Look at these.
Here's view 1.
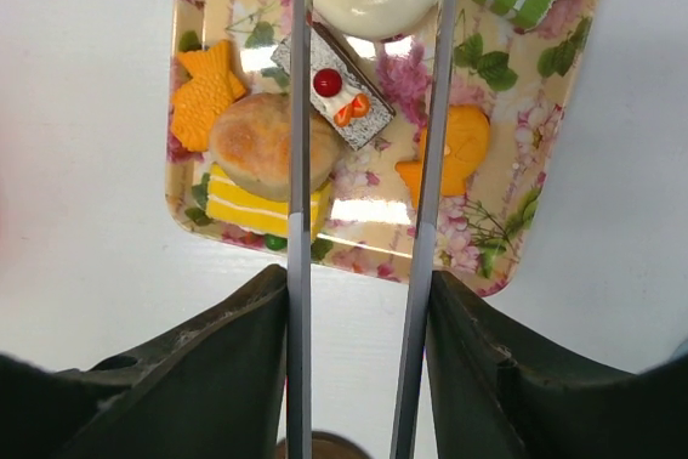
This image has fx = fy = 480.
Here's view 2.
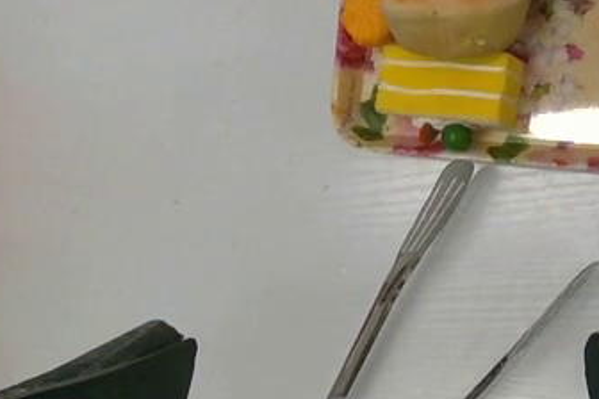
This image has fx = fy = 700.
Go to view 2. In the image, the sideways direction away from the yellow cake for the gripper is left.
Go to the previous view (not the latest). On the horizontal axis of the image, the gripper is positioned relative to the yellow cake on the right.
